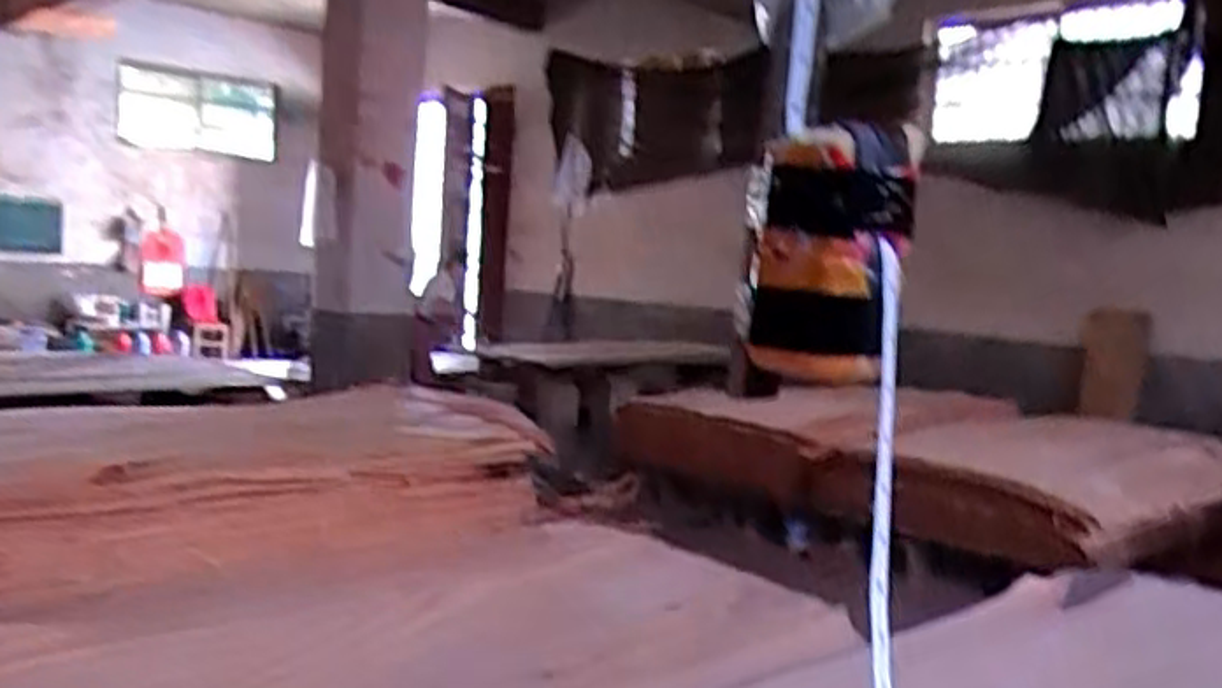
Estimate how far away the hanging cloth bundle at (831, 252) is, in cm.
68.6
